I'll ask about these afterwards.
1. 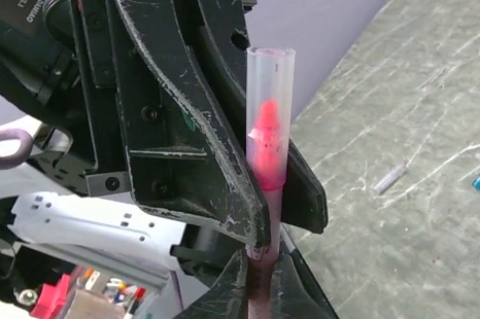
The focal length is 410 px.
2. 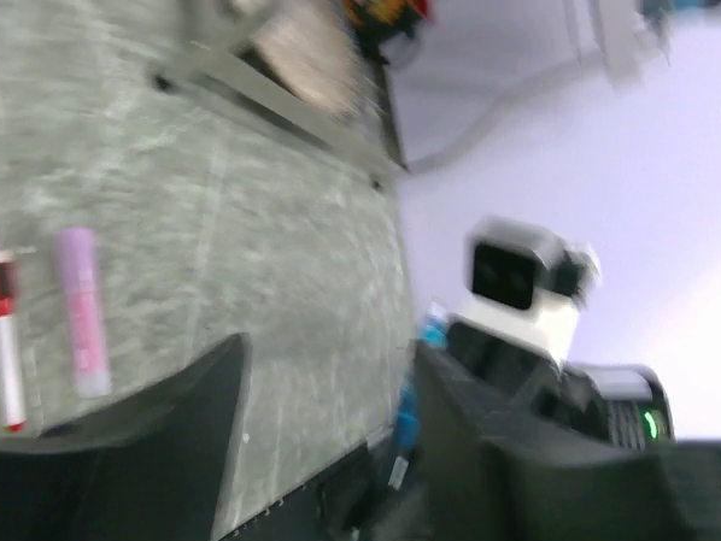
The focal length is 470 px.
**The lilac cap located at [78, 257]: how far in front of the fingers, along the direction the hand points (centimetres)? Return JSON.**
{"value_cm": 13.8}

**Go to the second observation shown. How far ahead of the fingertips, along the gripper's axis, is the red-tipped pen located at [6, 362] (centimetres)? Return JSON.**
{"value_cm": 6.5}

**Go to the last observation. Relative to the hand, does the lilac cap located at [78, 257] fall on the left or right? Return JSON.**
{"value": "left"}

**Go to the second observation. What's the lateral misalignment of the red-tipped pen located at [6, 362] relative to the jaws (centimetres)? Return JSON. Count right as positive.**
{"right_cm": -20.4}

